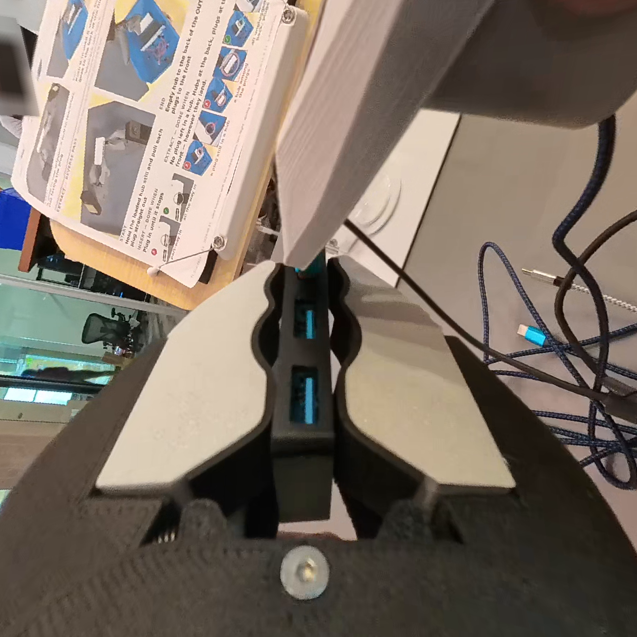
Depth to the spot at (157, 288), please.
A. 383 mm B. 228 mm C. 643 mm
A.
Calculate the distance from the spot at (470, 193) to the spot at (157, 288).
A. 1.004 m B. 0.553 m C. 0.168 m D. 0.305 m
D.
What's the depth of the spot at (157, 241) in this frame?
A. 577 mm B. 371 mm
B.
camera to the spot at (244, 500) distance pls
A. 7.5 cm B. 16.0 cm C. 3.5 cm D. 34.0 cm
A.
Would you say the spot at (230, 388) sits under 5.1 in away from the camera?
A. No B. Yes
B.
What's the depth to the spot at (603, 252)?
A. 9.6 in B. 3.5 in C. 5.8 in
A.
